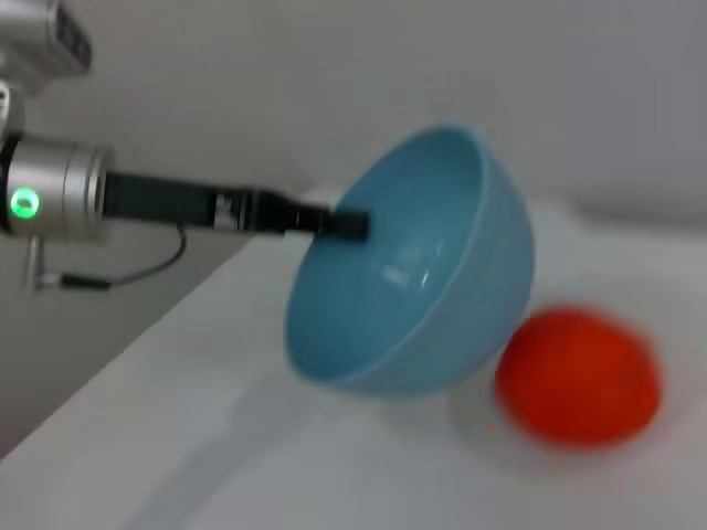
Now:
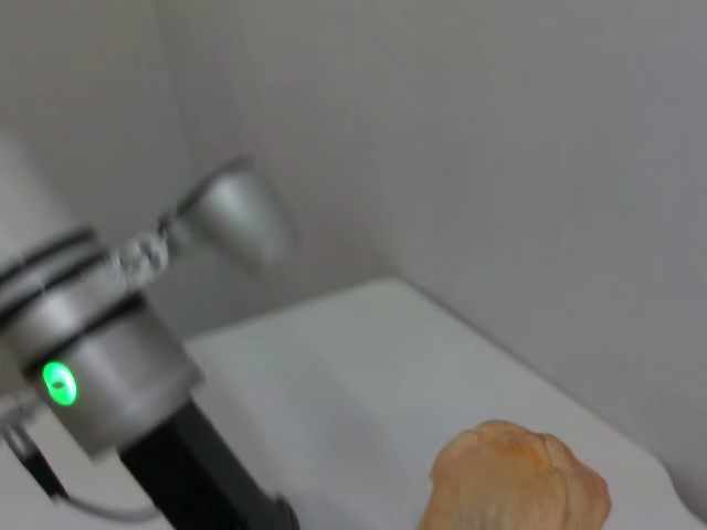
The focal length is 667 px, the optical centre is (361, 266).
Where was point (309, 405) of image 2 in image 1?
[265, 331]
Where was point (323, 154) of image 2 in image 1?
[201, 138]
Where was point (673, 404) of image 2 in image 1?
[532, 183]
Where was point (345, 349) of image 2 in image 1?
[281, 280]
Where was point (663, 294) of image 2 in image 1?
[481, 97]
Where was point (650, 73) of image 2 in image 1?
out of view
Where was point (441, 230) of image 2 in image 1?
[318, 148]
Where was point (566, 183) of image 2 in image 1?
[378, 50]
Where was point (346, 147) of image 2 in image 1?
[215, 121]
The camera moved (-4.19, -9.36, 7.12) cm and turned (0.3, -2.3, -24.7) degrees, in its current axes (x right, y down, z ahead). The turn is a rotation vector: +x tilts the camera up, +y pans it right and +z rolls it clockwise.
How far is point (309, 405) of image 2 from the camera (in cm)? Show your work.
Match in image 1: (265, 331)
Lens distortion: small
With the camera's turn undone = (265, 331) rotated by (-0.3, 2.3, 24.7) degrees = (272, 294)
Shift in y = 294 - 405 = -111 px
Pixels from centre = 294 - 266 = 28 px
Depth = (focal length * move down - pixels from centre * move ahead) / shift = (667 * (-9.36) - 28 * 7.12) / (-111) = (-6243.12 - 199.36) / (-111) = -6442.48 / (-111) = 58.0 cm
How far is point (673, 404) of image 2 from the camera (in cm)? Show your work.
Match in image 1: (532, 183)
Lens distortion: small
With the camera's turn undone = (532, 183) rotated by (-0.3, 2.3, 24.7) degrees = (579, 271)
Shift in y = 271 - 404 = -133 px
Pixels from centre = 271 - 266 = 5 px
Depth = (focal length * move down - pixels from centre * move ahead) / shift = (667 * (-9.36) - 5 * 7.12) / (-133) = (-6243.12 - 35.6) / (-133) = -6278.72 / (-133) = 47.2 cm
